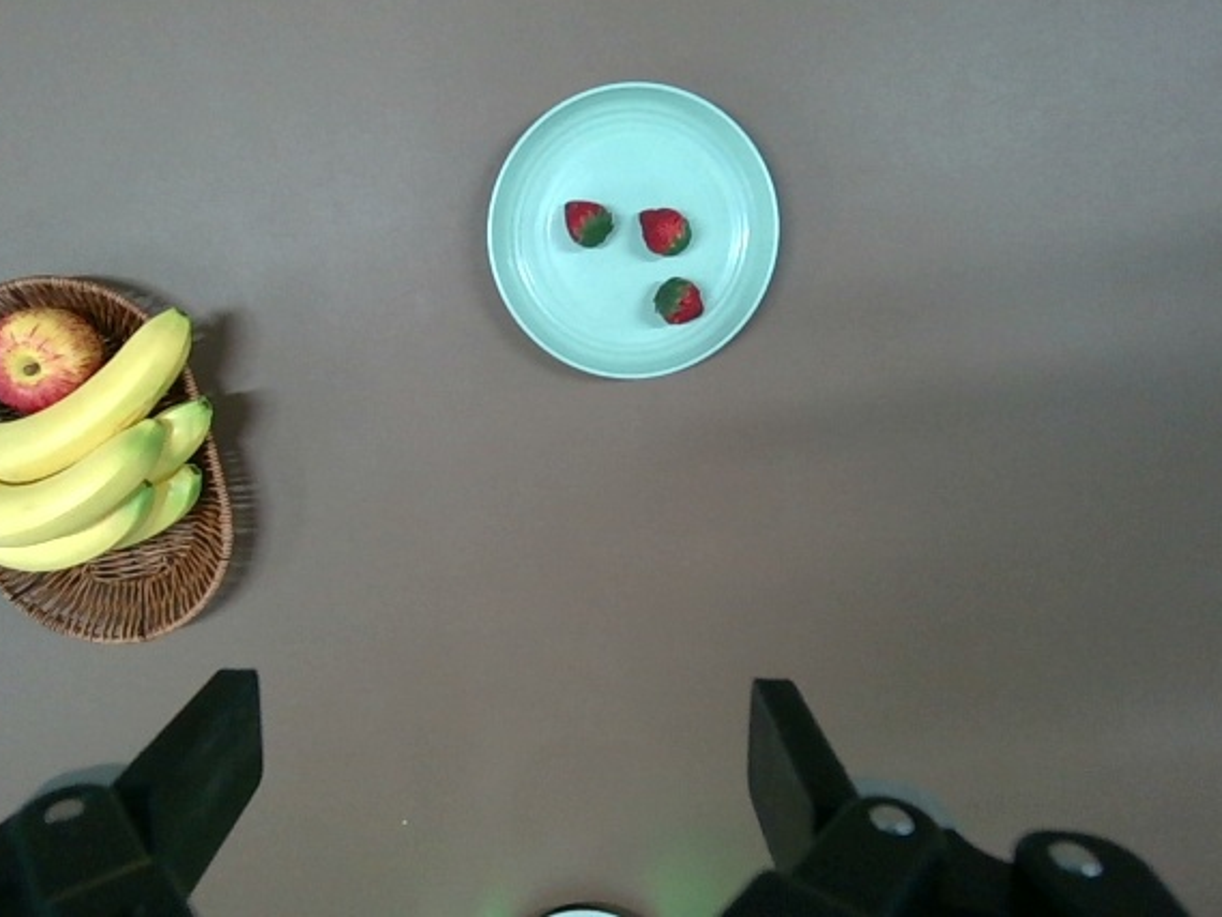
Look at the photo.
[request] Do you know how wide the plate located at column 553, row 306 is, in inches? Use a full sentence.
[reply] The physical width of the plate located at column 553, row 306 comes out to 7.8 in.
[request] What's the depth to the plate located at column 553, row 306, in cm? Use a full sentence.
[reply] The camera sees the plate located at column 553, row 306 at a depth of 59.7 cm.
